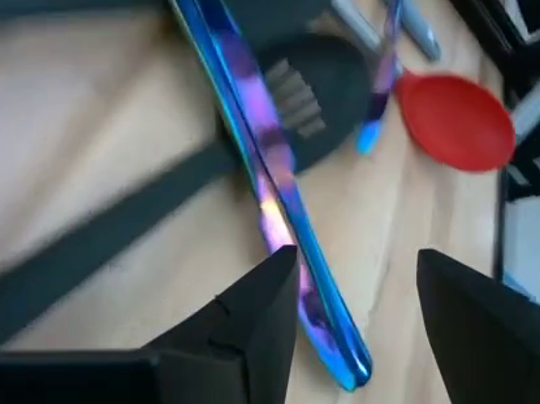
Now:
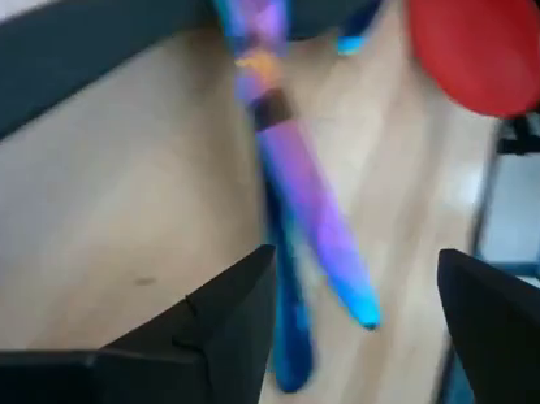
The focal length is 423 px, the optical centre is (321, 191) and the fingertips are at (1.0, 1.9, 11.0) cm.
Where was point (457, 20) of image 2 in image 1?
[440, 109]
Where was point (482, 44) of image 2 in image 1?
[462, 123]
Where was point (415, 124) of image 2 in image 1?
[425, 187]
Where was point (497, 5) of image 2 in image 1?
[467, 99]
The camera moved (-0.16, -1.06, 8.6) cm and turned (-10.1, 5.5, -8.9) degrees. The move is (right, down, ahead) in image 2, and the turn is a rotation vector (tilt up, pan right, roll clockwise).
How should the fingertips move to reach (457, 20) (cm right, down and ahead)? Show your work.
Match in image 1: (440, 109)
Lens distortion: small
Corrected for the turn = (440, 109) rotated by (10.1, -5.5, 8.9) degrees = (419, 49)
Parallax in x = 419 − 457 = -38 px
Pixels from centre = 419 − 321 = 98 px
Depth = (focal length × move right − pixels from centre × move ahead) / parallax = (423 × (-0.16) − 98 × 8.6) / (-38) = (-67.68 − 842.8) / (-38) = -910.48 / (-38) = 24.0 cm
Right of the camera = (x − centre x) × depth / focal length = (457 − 321) × 24.0 / 423 = 7.7 cm
Down from the camera = (y − centre y) × depth / focal length = (20 − 191) × 24.0 / 423 = -9.7 cm
Offset = (right, down, depth) − fingertips = (7.7, -9.7, 24.0) − (1.0, 1.9, 11.0) = (6.7, -11.6, 13.0) cm
Would closing now pinch that exact spot? no
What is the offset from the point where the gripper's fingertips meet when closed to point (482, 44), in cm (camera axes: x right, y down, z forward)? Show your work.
Match in image 1: (462, 123)
Lens distortion: small
Corrected for the turn = (462, 123) rotated by (10.1, -5.5, 8.9) degrees = (438, 67)
Parallax in x = 438 − 482 = -44 px
Pixels from centre = 438 − 321 = 117 px
Depth = (focal length × move right − pixels from centre × move ahead) / parallax = (423 × (-0.16) − 117 × 8.6) / (-44) = (-67.68 − 1006.2) / (-44) = -1073.88 / (-44) = 24.4 cm
Right of the camera = (x − centre x) × depth / focal length = (482 − 321) × 24.4 / 423 = 9.3 cm
Down from the camera = (y − centre y) × depth / focal length = (44 − 191) × 24.4 / 423 = -8.5 cm
Offset = (right, down, depth) − fingertips = (9.3, -8.5, 24.4) − (1.0, 1.9, 11.0) = (8.3, -10.4, 13.4) cm
Would closing now pinch that exact spot? no
